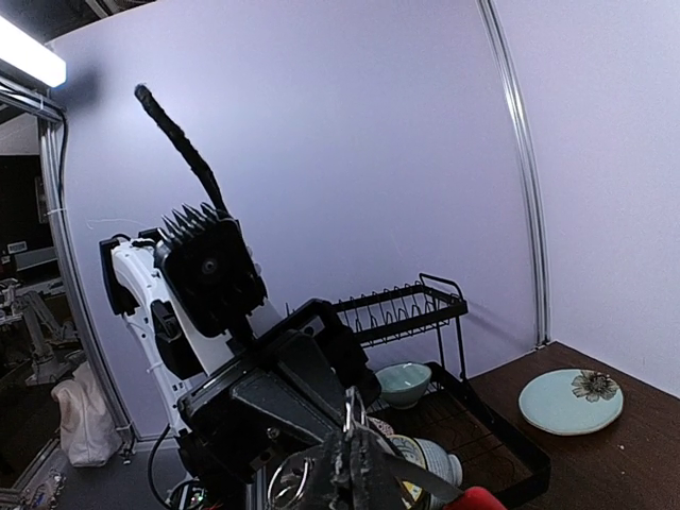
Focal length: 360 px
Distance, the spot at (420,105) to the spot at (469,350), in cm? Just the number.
55.5

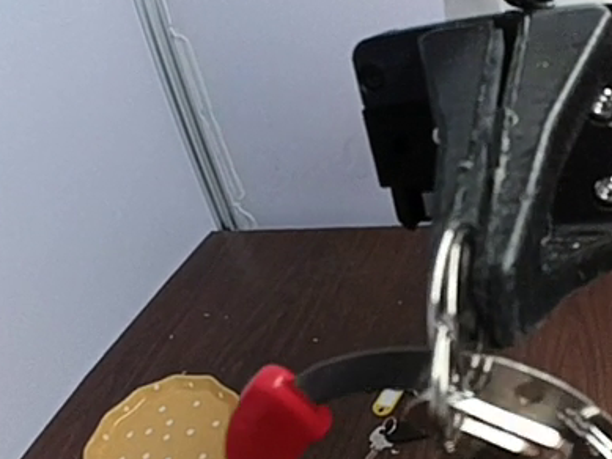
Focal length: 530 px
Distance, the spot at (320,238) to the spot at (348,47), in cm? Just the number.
29.2

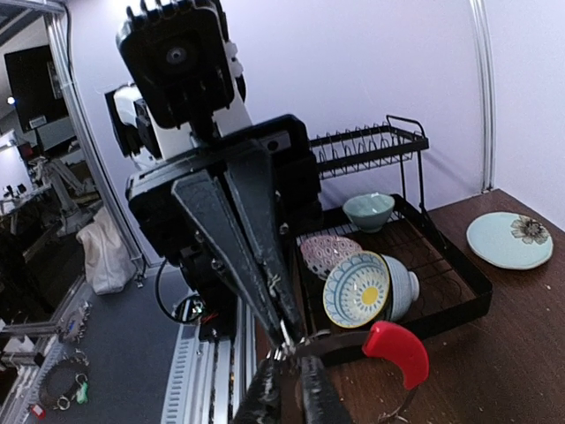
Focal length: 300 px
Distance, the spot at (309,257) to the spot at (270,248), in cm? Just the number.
42.0

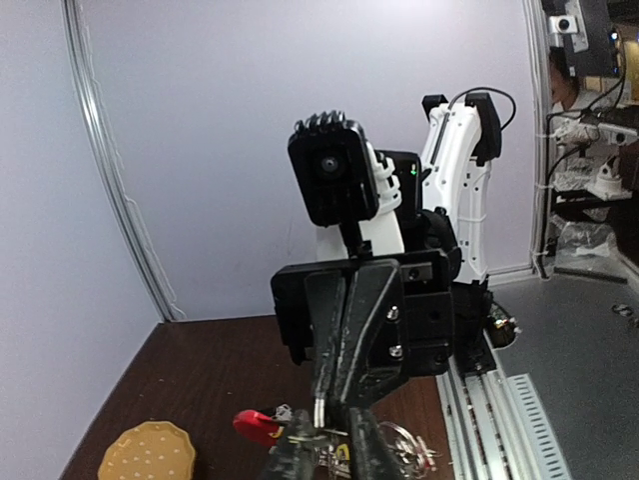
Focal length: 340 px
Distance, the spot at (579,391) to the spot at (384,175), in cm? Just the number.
52.1

